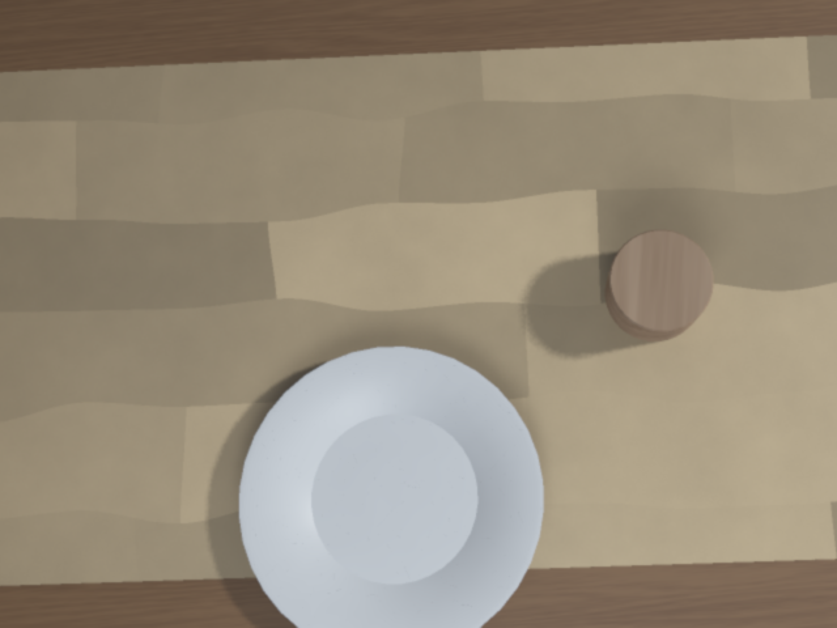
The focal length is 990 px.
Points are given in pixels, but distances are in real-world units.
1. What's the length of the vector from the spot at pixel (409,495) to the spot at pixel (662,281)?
approximately 6.5 inches
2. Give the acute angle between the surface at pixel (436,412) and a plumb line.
approximately 62°
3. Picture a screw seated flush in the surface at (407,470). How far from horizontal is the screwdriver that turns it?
approximately 90°
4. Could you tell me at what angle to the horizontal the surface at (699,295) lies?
approximately 0°
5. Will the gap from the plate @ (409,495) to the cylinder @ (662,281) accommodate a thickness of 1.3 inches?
yes
